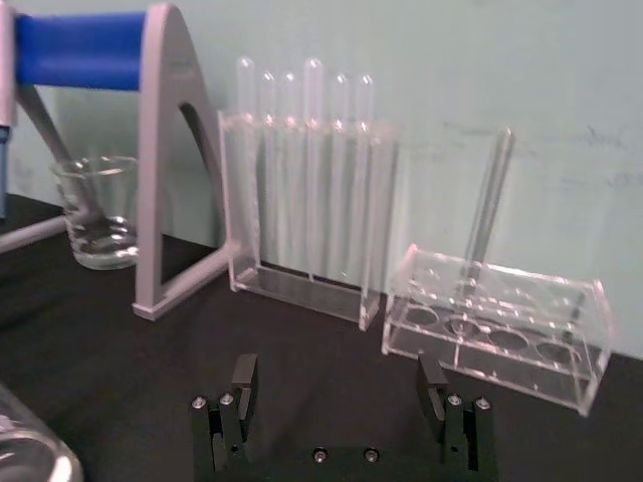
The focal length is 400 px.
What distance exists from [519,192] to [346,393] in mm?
224

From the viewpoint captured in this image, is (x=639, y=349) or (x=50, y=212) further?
(x=50, y=212)

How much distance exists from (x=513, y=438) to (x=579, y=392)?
2.96 inches

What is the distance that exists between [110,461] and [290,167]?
0.30m

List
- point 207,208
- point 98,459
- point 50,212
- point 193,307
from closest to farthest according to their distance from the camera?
point 98,459 → point 193,307 → point 207,208 → point 50,212

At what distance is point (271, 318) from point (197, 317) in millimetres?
73

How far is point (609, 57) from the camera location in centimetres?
28.0

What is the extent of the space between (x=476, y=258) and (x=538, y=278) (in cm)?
5.5

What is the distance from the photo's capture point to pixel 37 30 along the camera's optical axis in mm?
402

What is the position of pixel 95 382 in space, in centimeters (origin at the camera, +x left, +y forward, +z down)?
(17.4, 30.6, 11.0)

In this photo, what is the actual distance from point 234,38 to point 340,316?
0.31 meters

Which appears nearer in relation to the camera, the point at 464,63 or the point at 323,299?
the point at 464,63

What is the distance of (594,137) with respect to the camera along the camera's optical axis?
302 mm

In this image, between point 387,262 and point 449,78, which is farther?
point 387,262

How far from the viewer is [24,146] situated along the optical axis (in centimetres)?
65.5

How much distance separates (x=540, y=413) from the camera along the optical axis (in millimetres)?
287

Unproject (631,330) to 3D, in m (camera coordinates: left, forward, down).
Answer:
(-0.273, 0.343, 0.079)

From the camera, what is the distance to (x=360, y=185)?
1.299ft

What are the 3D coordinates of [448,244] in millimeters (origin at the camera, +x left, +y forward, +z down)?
(-127, 388, 3)

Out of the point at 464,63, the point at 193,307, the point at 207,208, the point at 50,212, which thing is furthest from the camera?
the point at 50,212

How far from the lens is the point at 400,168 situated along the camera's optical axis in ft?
1.25

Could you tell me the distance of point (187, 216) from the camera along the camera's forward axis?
1.771ft

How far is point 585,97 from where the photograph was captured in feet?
0.97
